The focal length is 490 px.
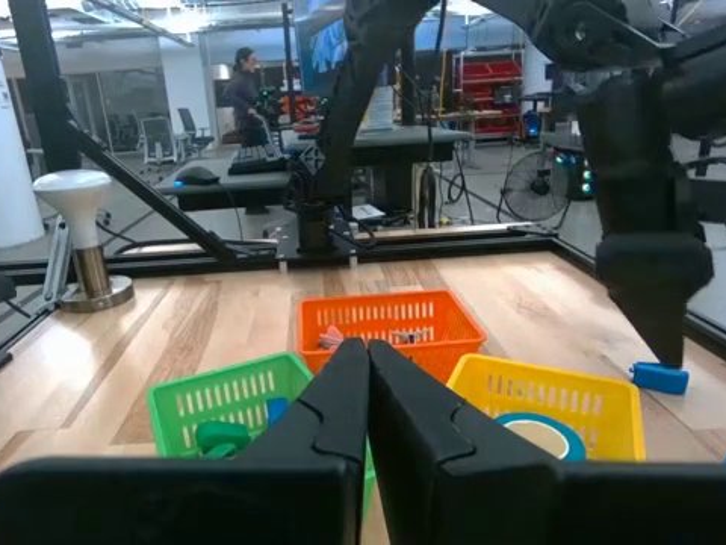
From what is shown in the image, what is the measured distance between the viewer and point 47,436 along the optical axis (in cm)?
37.5

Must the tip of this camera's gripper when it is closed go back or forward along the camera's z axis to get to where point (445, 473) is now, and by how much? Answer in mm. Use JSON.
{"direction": "back", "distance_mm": 52}

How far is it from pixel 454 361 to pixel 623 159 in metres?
0.193

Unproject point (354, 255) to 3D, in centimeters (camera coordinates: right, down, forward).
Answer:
(-1.5, -2.6, 75.2)

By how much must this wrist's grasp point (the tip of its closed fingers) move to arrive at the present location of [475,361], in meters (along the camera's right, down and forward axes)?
(0.081, 0.046, 0.259)

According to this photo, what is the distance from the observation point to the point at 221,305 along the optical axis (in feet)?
2.063

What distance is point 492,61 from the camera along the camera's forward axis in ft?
13.035

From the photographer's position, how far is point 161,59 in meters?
3.693

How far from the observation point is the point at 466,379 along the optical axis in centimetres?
36.4

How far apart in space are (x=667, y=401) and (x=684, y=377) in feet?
0.082

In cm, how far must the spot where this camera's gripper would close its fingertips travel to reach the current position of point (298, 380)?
26.9

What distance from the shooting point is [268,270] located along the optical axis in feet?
2.452

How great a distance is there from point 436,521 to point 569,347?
0.480 metres

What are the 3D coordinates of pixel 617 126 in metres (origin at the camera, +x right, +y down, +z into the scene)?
(0.181, -0.104, 0.366)

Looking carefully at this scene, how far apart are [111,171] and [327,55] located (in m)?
0.762

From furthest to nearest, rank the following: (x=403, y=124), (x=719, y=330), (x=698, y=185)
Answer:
(x=403, y=124), (x=719, y=330), (x=698, y=185)

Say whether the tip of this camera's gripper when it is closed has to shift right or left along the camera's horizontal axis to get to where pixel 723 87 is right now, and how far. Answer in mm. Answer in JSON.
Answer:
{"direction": "right", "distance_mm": 220}

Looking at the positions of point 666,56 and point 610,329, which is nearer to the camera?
point 666,56

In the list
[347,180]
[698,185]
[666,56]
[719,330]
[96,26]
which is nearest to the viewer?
[666,56]

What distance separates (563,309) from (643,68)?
0.294 metres

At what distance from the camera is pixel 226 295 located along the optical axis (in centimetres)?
65.7

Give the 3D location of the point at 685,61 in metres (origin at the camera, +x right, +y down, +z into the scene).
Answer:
(0.212, -0.139, 0.342)

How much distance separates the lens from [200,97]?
3887 mm

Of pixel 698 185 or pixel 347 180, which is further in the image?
pixel 347 180

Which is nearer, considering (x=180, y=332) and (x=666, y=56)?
(x=666, y=56)

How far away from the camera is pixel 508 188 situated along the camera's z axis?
3.500 m

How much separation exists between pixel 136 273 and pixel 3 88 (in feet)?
10.550
